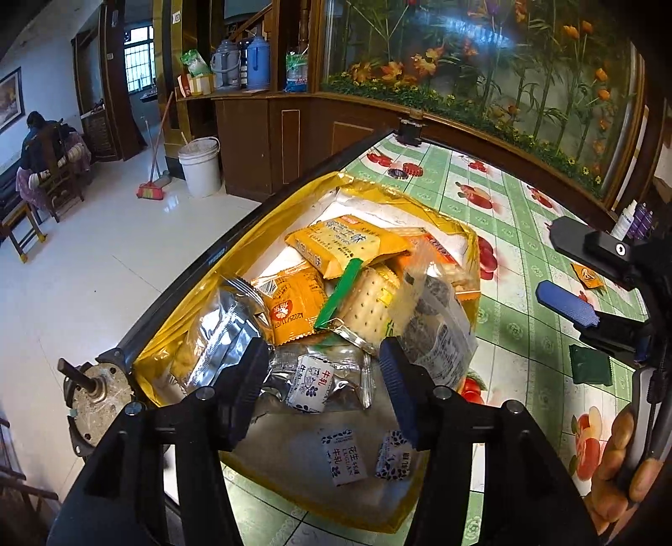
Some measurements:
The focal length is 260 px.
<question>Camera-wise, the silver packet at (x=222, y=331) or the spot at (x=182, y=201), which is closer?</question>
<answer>silver packet at (x=222, y=331)</answer>
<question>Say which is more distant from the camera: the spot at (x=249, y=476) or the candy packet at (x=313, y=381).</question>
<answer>candy packet at (x=313, y=381)</answer>
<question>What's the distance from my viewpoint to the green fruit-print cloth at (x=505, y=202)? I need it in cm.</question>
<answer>40.1</answer>
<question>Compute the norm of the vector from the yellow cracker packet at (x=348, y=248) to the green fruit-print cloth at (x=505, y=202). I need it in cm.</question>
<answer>40.8</answer>
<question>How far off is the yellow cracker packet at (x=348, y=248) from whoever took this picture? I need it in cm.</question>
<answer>20.2</answer>
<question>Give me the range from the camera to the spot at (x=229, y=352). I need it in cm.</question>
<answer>14.2</answer>
